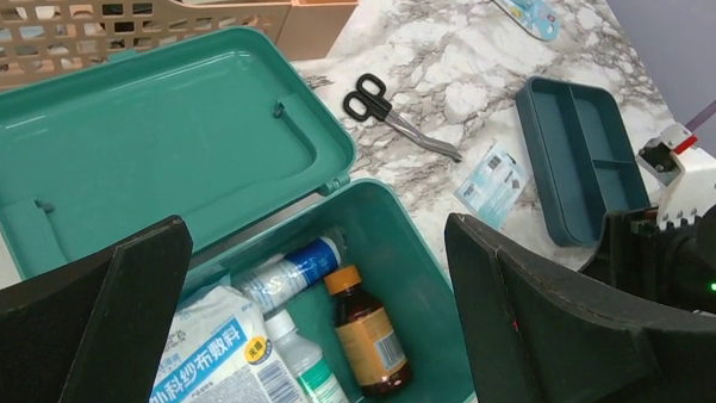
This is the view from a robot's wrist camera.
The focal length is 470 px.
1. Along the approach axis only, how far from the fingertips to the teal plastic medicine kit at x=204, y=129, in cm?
Estimated 15.8 centimetres.
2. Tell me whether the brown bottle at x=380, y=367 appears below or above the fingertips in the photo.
The brown bottle at x=380, y=367 appears below the fingertips in the photo.
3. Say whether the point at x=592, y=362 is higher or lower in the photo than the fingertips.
In the photo, the point at x=592, y=362 appears lower than the fingertips.
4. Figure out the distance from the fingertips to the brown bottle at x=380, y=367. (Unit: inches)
Looks like 9.8 inches.
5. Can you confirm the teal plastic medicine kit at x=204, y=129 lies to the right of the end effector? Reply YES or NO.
NO
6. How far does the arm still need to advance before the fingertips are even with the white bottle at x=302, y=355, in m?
Approximately 0.029 metres.
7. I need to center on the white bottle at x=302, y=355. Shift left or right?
The white bottle at x=302, y=355? left.
